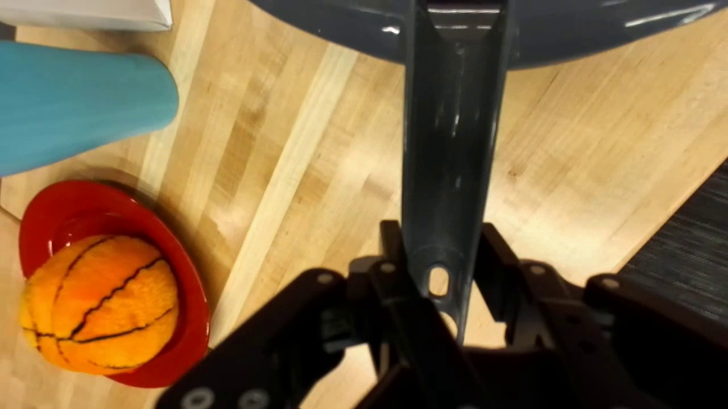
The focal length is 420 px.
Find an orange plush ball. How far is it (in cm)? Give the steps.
Pixel: (106, 307)
Opposite edges: (88, 374), (112, 235)
Size in the image = √((112 - 88)² + (374 - 235)²) = 141 px
Real size ≈ 13.2 cm
Depth = focal length · real size / size in the image = 420 · 13.2 / 141 = 39.3 cm
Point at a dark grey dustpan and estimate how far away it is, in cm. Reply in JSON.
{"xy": [452, 142], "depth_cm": 15.9}
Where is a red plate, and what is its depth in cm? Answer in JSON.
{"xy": [196, 317], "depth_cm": 44.7}
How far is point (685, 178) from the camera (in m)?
0.288
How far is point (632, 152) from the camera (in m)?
0.294
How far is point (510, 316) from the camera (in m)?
0.132
